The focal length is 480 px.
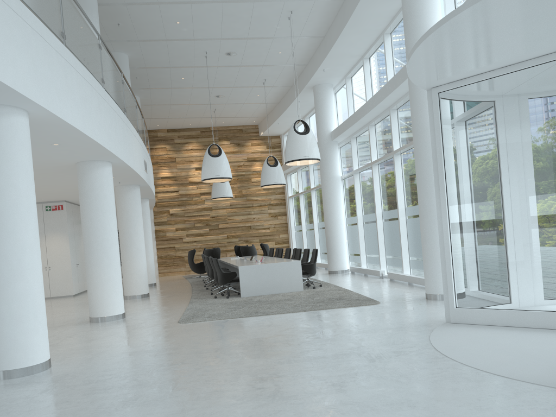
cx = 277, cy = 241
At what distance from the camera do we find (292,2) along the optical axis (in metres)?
11.1

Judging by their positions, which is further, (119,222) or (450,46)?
(119,222)

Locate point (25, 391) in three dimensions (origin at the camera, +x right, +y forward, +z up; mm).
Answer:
(-2554, 4866, -1509)

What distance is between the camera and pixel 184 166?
72.4 ft

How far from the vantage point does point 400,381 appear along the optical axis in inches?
164

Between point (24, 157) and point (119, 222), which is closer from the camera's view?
point (24, 157)

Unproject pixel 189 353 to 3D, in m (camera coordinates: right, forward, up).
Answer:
(-1.09, 5.95, -1.38)

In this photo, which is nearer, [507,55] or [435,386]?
[435,386]

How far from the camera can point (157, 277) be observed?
21.9 m

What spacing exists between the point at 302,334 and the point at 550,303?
303 cm

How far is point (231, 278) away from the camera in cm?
1130

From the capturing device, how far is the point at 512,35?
4751 mm

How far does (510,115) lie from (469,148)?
594 mm

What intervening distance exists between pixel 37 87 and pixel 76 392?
3.48m

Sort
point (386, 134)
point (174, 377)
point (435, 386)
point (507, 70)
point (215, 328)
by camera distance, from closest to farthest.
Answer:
1. point (435, 386)
2. point (174, 377)
3. point (507, 70)
4. point (215, 328)
5. point (386, 134)

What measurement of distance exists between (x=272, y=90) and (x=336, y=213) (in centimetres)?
544

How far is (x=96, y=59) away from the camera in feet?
27.3

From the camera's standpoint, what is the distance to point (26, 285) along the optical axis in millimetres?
5539

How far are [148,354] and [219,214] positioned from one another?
54.3 feet

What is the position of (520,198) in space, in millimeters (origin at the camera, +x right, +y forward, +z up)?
(2893, 5732, 510)

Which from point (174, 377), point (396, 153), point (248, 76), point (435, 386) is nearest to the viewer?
point (435, 386)

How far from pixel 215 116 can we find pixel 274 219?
5.46m

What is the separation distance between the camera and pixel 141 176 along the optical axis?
1192cm
